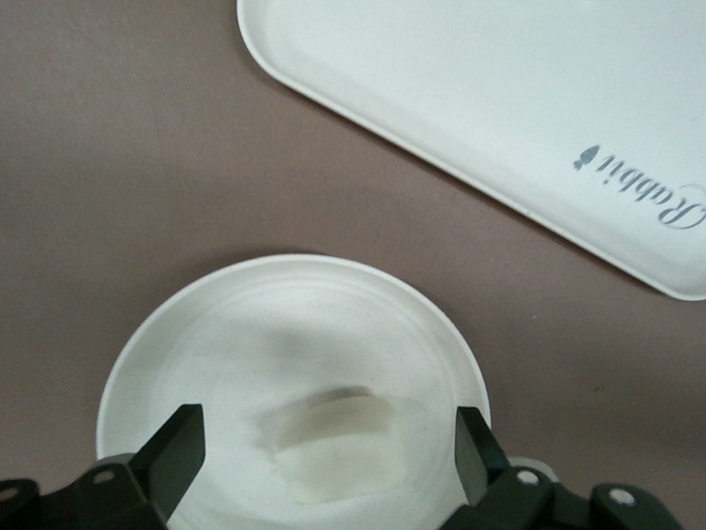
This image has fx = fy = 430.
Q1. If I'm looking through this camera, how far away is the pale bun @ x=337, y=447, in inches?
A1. 9.3 in.

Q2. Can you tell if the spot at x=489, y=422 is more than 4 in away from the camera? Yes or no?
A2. Yes.

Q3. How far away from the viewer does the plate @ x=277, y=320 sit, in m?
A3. 0.226 m.

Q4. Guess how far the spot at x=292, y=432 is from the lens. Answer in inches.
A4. 9.4 in.

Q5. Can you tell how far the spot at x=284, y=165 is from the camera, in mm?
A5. 218 mm.

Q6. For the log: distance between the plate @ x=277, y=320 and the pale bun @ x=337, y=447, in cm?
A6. 7.9 cm.

